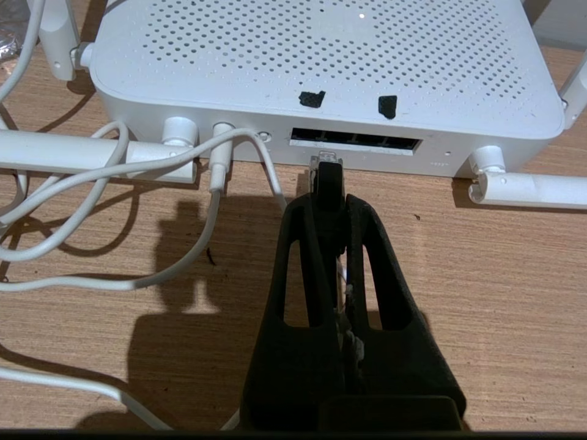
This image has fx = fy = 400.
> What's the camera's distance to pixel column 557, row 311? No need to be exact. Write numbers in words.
Seventeen centimetres
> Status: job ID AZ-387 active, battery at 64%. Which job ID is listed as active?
The active job ID is AZ-387.
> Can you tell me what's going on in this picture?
A black gripper holds a small clear connector up to the row of ports on a white router, which sits on a wooden surface with white cables to the left.
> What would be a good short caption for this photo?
Gripper plugging a connector into a router
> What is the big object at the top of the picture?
A white router
